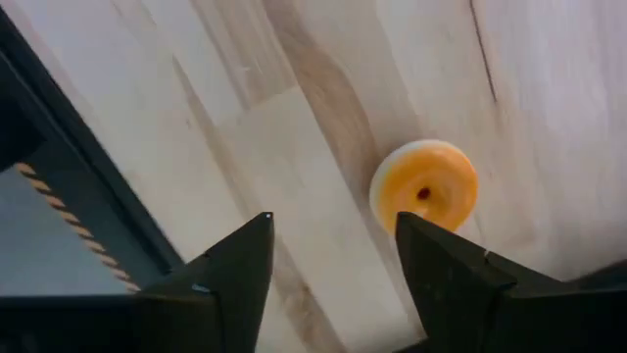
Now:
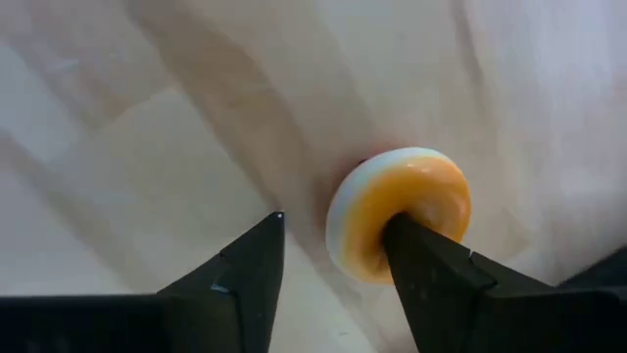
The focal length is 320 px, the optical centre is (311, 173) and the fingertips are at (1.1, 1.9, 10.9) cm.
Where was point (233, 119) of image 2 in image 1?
[328, 109]
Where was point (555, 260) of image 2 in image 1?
[563, 258]
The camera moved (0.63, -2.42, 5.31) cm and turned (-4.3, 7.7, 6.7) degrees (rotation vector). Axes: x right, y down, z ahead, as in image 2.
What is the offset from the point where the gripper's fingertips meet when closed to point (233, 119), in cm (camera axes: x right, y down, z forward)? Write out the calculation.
Same point in image 1: (328, 109)
Lens distortion: small
With the camera's turn undone = (328, 109) rotated by (4.3, -7.7, -6.7) degrees = (276, 84)
Disparity in x = 276 - 233 = 43 px
Pixels from centre = 276 - 311 = -35 px
Depth = (focal length * move right - pixels from centre * move ahead) / disparity = (320 * 0.63 - (-35) * 5.31) / 43 = (201.6 - (-185.85)) / 43 = 387.45 / 43 = 9.0 cm
Right of the camera = (x - centre x) * depth / focal length = (233 - 311) * 9.0 / 320 = -2.2 cm
Down from the camera = (y - centre y) * depth / focal length = (119 - 173) * 9.0 / 320 = -1.5 cm
From the fingertips = (right, down, depth) - fingertips = (-2.2, -1.5, 9.0) - (1.1, 1.9, 10.9) = (-3.3, -3.4, -1.9) cm
Between the fingers? no
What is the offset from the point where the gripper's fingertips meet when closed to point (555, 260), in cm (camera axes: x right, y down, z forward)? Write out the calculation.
Same point in image 1: (563, 258)
Lens distortion: small
With the camera's turn undone = (563, 258) rotated by (4.3, -7.7, -6.7) degrees = (503, 202)
Disparity in y = 202 - 260 = -58 px
Pixels from centre = 202 - 173 = 29 px
Depth = (focal length * move down - pixels from centre * move ahead) / disparity = (320 * (-2.42) - 29 * 5.31) / (-58) = (-774.4 - 153.99) / (-58) = -928.39 / (-58) = 16.0 cm
Right of the camera ≈ 12.4 cm
Down from the camera ≈ 4.4 cm
From the fingertips = (right, down, depth) - fingertips = (12.4, 4.4, 16.0) - (1.1, 1.9, 10.9) = (11.3, 2.5, 5.1) cm
Between the fingers? no
